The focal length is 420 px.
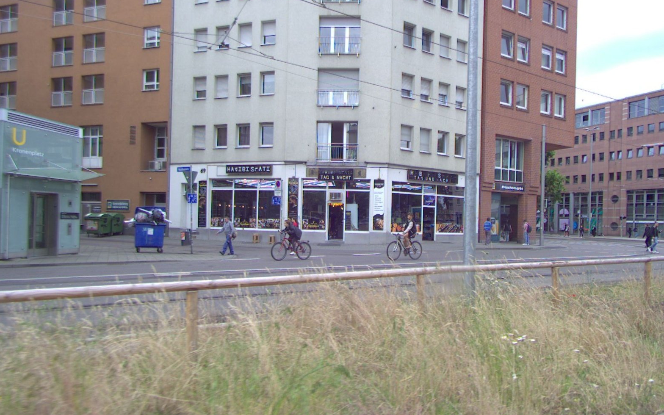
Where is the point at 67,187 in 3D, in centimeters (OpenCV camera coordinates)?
(-953, -69, 1536)

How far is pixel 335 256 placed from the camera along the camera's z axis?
1551 cm

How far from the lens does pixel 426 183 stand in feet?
87.0

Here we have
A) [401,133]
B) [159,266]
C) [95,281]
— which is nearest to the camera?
[95,281]

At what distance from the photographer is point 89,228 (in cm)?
2670

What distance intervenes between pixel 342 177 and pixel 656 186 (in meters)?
57.3

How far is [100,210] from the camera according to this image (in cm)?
2653

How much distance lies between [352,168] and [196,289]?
55.8 ft

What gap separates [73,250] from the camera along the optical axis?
15276 mm

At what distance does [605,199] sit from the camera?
64238 millimetres

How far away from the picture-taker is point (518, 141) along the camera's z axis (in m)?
30.9

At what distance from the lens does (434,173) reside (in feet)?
85.3

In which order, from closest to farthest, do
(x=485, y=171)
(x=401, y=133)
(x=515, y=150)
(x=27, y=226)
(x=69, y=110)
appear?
1. (x=27, y=226)
2. (x=401, y=133)
3. (x=485, y=171)
4. (x=69, y=110)
5. (x=515, y=150)

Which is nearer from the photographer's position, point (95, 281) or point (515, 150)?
point (95, 281)

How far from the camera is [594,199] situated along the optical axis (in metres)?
65.9

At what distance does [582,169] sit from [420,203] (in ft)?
181

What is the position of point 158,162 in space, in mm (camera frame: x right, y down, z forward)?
(-11883, -2920, 29046)

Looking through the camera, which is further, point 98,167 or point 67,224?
point 98,167

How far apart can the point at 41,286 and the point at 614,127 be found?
75.6 m

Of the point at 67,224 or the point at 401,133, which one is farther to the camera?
the point at 401,133

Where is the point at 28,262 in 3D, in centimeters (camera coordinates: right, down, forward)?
(-905, 158, 1269)

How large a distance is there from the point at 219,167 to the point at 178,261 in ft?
46.2

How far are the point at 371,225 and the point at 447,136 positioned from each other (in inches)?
305
